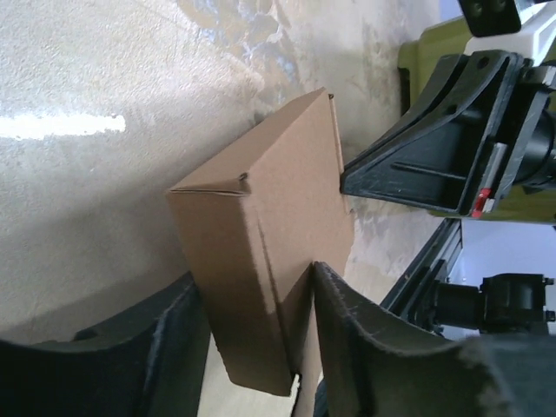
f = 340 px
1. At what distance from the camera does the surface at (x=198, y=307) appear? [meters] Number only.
0.111
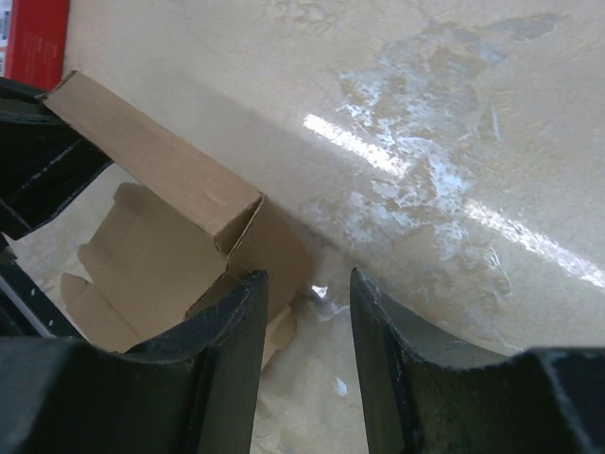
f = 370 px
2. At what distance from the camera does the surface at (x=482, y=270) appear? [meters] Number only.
0.191
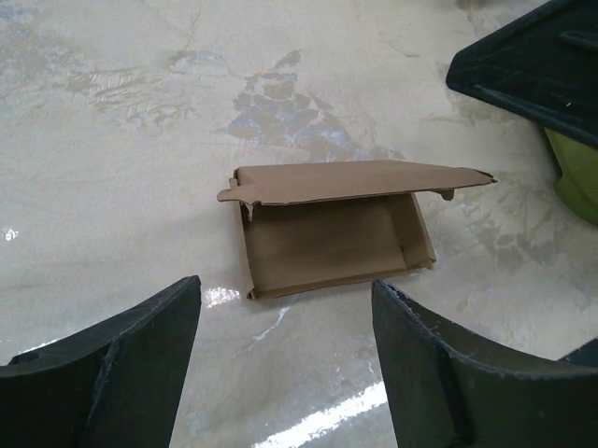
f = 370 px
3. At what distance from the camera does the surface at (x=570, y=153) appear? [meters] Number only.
0.329
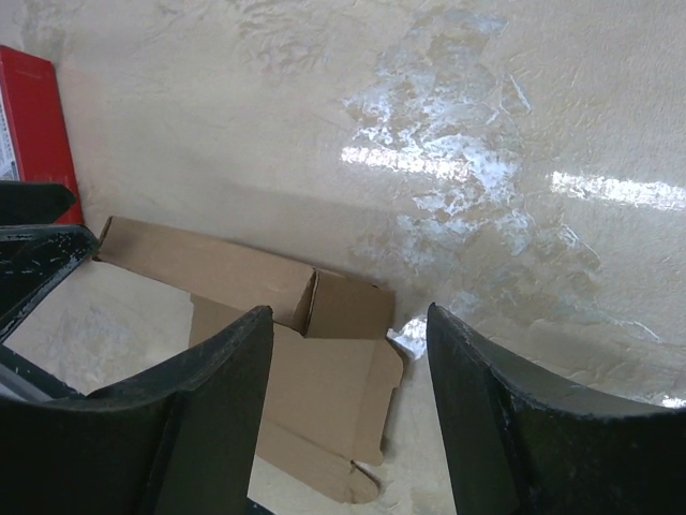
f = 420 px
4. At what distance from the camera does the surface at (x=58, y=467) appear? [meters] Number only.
0.046
